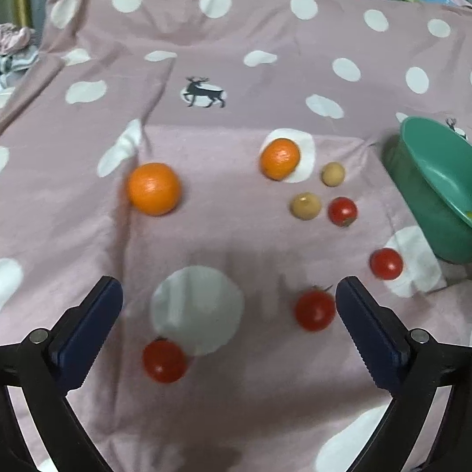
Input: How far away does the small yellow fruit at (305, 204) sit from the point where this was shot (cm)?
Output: 24.4 cm
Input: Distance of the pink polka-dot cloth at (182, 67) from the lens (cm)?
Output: 44.9 cm
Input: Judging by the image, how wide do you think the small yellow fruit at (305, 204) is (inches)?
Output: 1.1 in
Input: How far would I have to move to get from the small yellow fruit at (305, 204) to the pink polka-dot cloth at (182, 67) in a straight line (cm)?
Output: 35.6 cm
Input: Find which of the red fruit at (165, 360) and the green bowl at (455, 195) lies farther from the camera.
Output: the green bowl
